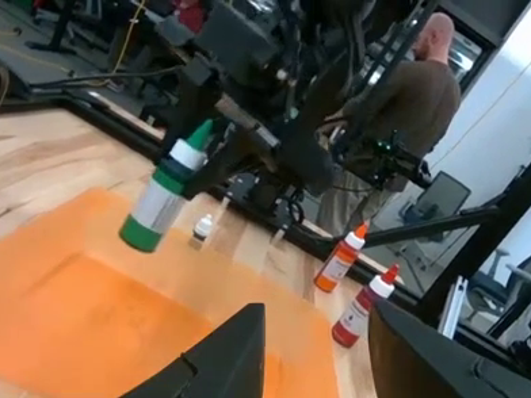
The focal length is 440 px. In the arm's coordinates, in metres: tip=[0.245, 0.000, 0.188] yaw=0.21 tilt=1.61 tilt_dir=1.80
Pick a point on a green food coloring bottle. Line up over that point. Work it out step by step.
Green food coloring bottle: at (167, 190)
Going straight down, the gripper lands: below the image
Offset right in the image ≈ -0.080 m
Offset up in the image ≈ 0.251 m
Image right, in the arm's axes = (cos(yaw), sin(yaw)) = (cos(0.21), sin(0.21)) = (0.978, 0.208)
Image up, in the arm's axes = (-sin(yaw), cos(yaw)) = (-0.208, 0.978)
Move = offset right × image right + offset up × image up = -0.080 × (0.978, 0.208) + 0.251 × (-0.208, 0.978) = (-0.130, 0.229) m
New position = tip + move = (0.245, 0.000) + (-0.130, 0.229) = (0.115, 0.229) m
Distance to move = √((-0.130)² + 0.229²) = 0.263 m
Lined up already (within 0.02 m)? 0.263 ≥ 0.02, so no
